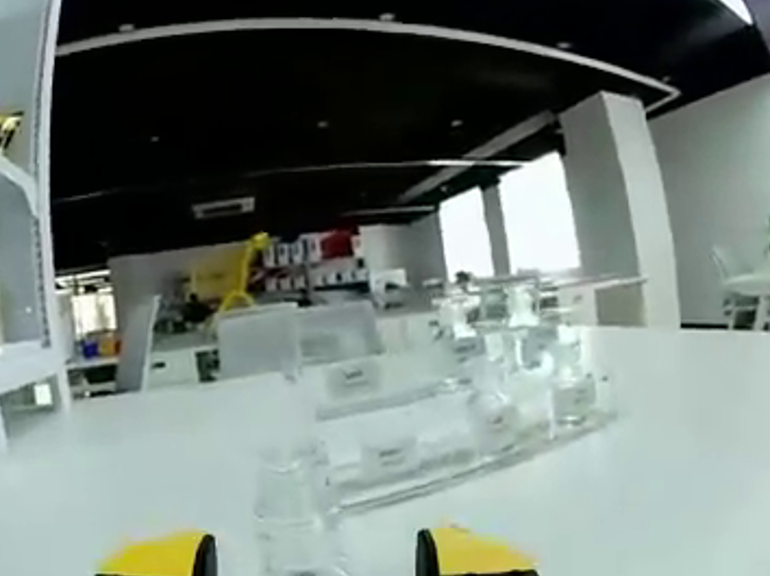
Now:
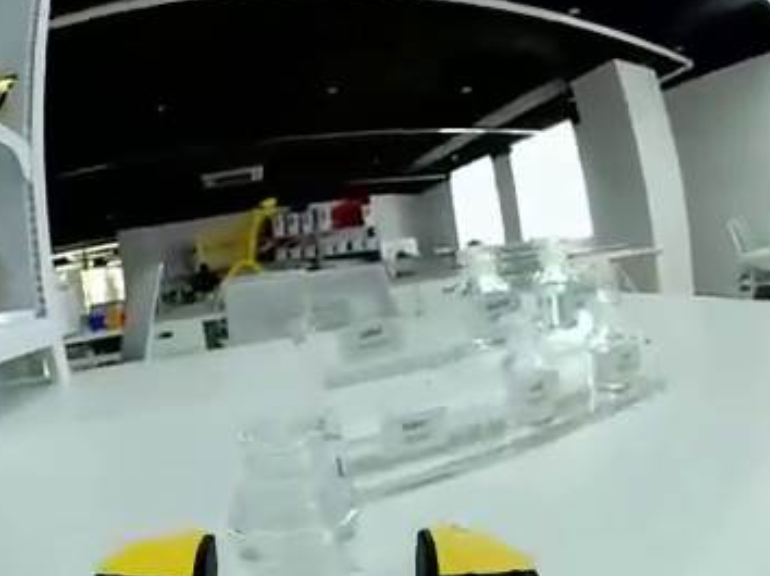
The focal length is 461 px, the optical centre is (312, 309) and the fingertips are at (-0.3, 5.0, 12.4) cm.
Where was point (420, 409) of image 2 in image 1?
[395, 439]
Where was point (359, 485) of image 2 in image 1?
[346, 502]
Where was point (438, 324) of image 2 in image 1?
[414, 365]
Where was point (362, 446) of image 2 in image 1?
[346, 470]
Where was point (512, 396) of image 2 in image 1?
[476, 428]
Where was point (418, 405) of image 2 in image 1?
[394, 435]
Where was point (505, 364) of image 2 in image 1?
[470, 400]
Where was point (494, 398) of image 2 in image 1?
[460, 430]
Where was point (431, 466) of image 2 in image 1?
[405, 487]
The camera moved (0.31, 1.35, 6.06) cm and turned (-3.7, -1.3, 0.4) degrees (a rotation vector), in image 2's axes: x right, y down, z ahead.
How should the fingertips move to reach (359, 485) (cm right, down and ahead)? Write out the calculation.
Match in image 1: (346, 502)
Lens distortion: too large to triangulate
Estimated depth ≈ 28.9 cm
Right of the camera ≈ 3.1 cm
Down from the camera ≈ 11.7 cm
From the fingertips = (right, down, depth) - fingertips = (3.1, 11.7, 28.9) - (-0.3, 5.0, 12.4) = (3.4, 6.7, 16.5) cm
Would closing now pinch that exact spot? no
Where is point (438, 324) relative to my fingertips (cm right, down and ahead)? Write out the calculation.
Match in image 1: (414, 365)
Lens distortion: too large to triangulate
Estimated depth ≈ 35.2 cm
Right of the camera ≈ 9.9 cm
Down from the camera ≈ 1.2 cm
From the fingertips = (right, down, depth) - fingertips = (9.9, 1.2, 35.2) - (-0.3, 5.0, 12.4) = (10.2, -3.8, 22.8) cm
Would closing now pinch that exact spot? no
